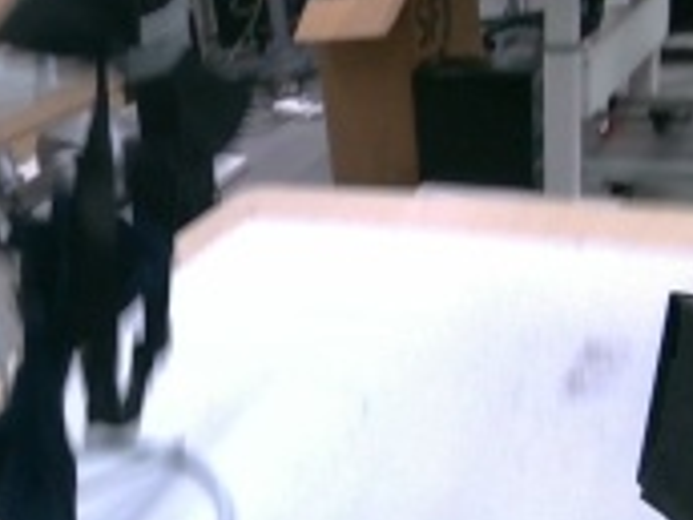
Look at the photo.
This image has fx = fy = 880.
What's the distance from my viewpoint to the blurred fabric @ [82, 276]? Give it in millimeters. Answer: 265 millimeters
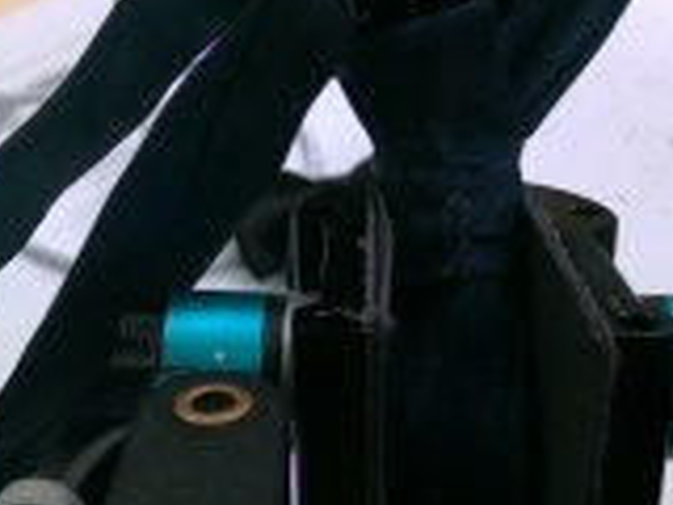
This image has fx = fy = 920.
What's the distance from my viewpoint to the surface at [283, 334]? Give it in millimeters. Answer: 83 millimeters
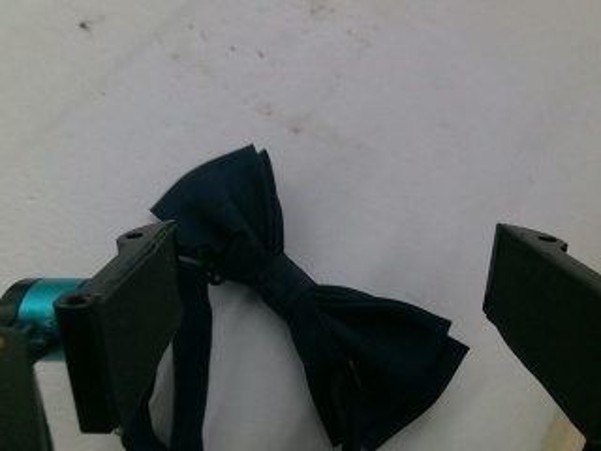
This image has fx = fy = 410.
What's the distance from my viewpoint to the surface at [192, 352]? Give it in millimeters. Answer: 138 millimeters
